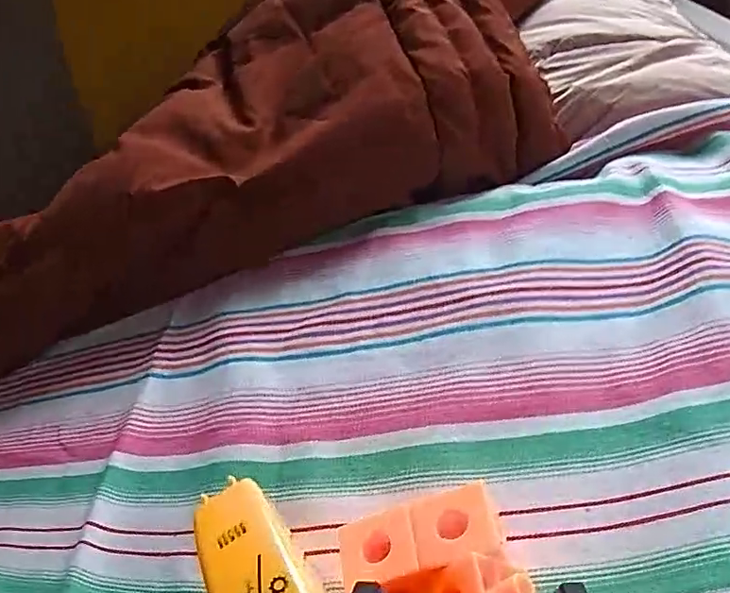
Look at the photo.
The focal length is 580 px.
Looking through the camera, the surface at column 111, row 412 is about 23 cm away.
As far as I can tell, the surface at column 466, row 35 is 30 cm from the camera.
The straight-line distance between the surface at column 615, row 431 and the surface at column 111, row 412 is 20 cm.
Looking through the camera, the surface at column 698, row 581 is about 11 cm away.
